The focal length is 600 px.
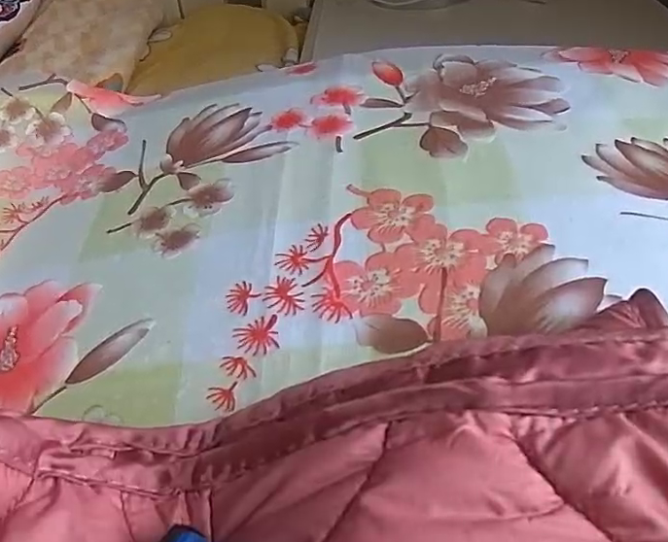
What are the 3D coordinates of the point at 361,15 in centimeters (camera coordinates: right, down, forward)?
(2.3, -35.3, 77.2)

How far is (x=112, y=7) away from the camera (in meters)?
0.781

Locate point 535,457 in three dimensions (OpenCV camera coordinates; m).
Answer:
(0.037, 0.034, 0.102)

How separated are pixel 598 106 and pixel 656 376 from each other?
0.178 m

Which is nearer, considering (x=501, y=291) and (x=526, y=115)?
(x=501, y=291)

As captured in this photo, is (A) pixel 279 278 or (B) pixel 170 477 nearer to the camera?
(B) pixel 170 477

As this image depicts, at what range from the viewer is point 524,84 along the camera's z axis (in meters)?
0.268

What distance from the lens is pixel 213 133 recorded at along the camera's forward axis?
275 millimetres

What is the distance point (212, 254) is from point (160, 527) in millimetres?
112

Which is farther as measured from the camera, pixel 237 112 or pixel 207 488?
pixel 237 112

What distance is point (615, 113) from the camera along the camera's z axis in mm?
243

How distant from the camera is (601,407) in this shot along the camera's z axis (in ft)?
0.353

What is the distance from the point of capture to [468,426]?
10.8cm

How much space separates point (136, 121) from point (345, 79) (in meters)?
0.111

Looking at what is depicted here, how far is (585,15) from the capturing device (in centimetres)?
70.2

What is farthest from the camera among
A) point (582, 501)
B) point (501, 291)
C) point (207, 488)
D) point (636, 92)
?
point (636, 92)

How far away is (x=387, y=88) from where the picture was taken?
0.279m

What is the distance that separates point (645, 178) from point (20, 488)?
0.230 meters

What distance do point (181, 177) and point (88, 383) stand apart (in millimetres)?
104

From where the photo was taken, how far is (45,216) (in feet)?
0.840

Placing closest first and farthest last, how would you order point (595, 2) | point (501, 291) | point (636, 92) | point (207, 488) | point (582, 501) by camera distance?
1. point (582, 501)
2. point (207, 488)
3. point (501, 291)
4. point (636, 92)
5. point (595, 2)

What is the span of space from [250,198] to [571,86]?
0.159m

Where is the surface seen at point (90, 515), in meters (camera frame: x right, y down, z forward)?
(-0.057, 0.051, 0.118)
